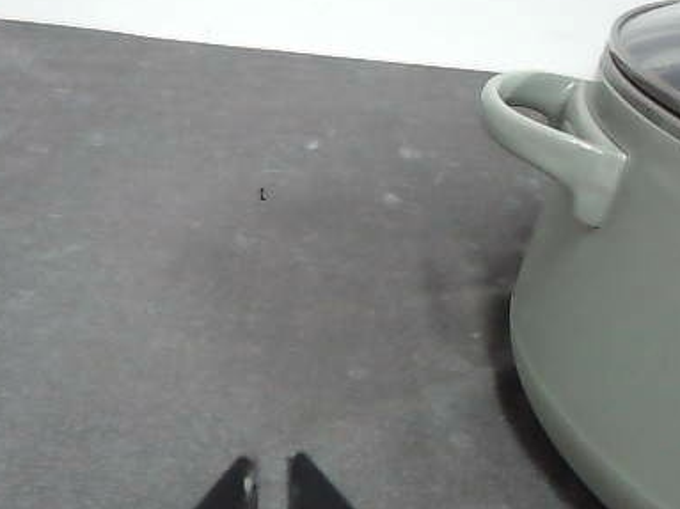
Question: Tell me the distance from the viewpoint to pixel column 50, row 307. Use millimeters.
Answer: About 350 mm.

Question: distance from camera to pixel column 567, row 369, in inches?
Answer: About 10.6 in.

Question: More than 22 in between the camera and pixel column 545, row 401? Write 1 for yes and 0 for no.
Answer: 0

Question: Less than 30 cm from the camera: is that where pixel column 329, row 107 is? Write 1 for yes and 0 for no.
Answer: 0

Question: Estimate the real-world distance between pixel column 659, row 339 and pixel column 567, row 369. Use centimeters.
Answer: About 4.2 cm.

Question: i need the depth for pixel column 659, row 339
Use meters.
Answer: About 0.234 m.

